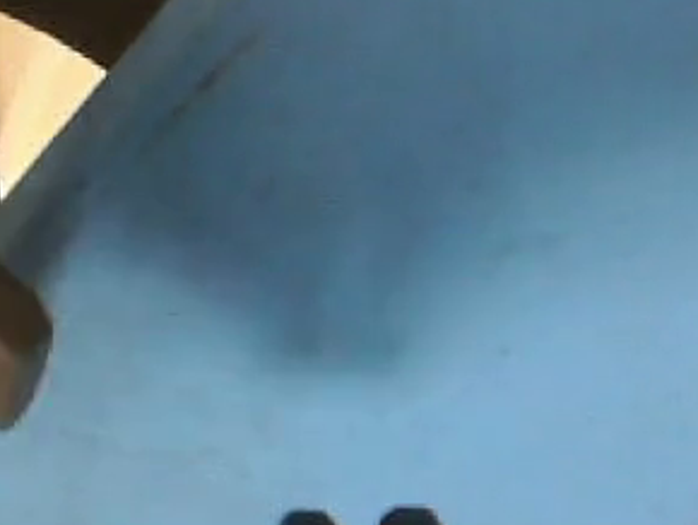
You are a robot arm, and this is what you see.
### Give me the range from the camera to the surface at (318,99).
11.7cm

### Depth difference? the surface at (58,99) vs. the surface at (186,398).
27.5cm

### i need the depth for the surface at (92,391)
13.9cm

